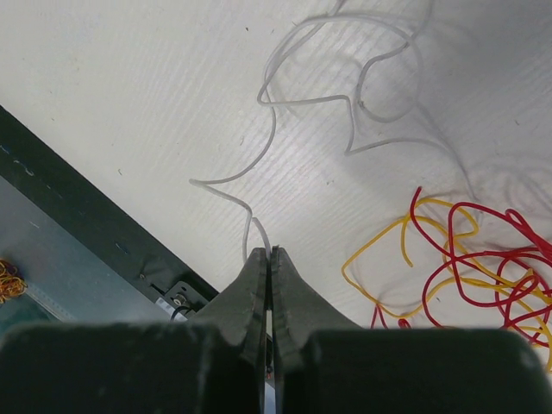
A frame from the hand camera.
Measured in 3D, the distance from the surface at (310,251) to the surface at (113,34) is 18 centimeters.
Measured from the camera, the surface at (141,267) is 40 centimeters away.
The surface at (310,251) lies at roughly 26 centimeters from the camera.
The depth of the surface at (168,21) is 20 centimeters.
Depth-wise, the surface at (18,293) exceeds the surface at (447,295) by 44 centimeters.
From the look of it, the surface at (113,34) is 22 centimeters from the camera.
From the lens, the surface at (427,280) is about 23 centimeters away.
